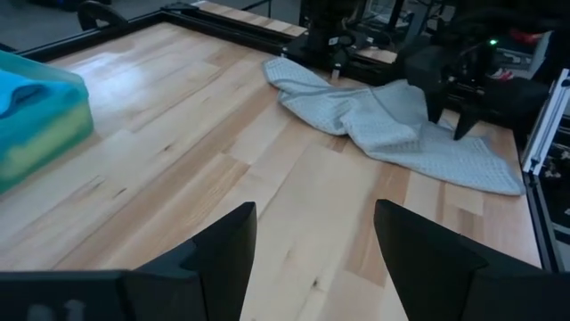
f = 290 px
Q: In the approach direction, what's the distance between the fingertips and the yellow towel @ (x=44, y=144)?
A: Around 7.7 in forward.
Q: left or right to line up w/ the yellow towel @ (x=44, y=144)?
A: The yellow towel @ (x=44, y=144)? left.
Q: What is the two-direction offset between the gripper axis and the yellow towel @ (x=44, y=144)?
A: Shift 10.6 in left and 1.1 in down.
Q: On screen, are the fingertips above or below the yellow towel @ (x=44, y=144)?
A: In the picture, the fingertips are below the yellow towel @ (x=44, y=144).
